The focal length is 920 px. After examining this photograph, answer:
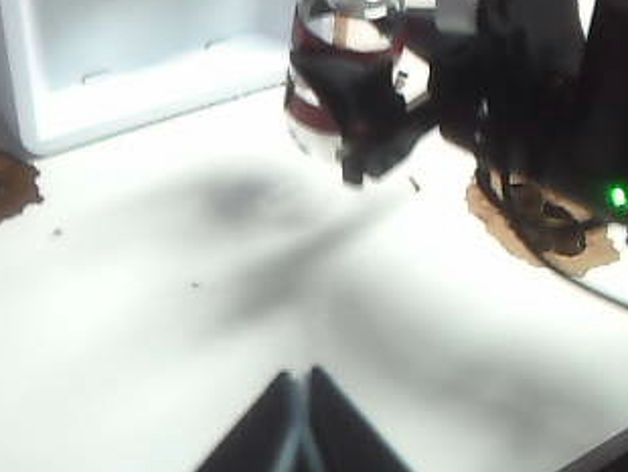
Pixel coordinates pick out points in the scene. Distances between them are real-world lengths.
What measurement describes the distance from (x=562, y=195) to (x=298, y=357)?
19.3cm

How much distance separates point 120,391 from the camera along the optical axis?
0.508 metres

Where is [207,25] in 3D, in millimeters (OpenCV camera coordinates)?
(-83, -164, 704)

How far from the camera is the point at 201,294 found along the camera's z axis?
56.0cm

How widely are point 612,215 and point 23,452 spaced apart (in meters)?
0.313

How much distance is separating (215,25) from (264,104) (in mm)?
75

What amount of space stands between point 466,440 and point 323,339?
99 mm

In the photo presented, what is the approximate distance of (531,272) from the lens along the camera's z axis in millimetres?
591

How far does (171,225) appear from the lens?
0.600m

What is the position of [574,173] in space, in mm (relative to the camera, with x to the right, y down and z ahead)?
(111, -27, 394)

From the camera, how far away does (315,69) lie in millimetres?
472

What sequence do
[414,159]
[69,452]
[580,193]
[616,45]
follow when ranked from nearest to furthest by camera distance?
1. [616,45]
2. [580,193]
3. [69,452]
4. [414,159]

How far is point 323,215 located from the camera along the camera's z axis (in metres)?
0.617

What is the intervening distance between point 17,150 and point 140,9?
5.33 inches

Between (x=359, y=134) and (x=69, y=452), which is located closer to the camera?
(x=359, y=134)

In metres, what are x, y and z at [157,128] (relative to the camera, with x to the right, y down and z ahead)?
(-0.116, -0.079, 0.673)

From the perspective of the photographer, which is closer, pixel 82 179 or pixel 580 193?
pixel 580 193

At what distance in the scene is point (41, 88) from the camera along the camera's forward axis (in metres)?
0.634

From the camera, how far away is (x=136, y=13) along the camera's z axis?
65.8 cm

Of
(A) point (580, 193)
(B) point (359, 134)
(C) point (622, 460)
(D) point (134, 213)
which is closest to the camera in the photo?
(A) point (580, 193)

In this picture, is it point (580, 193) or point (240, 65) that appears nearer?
point (580, 193)

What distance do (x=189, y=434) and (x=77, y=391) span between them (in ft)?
0.222

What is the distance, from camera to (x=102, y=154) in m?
0.647
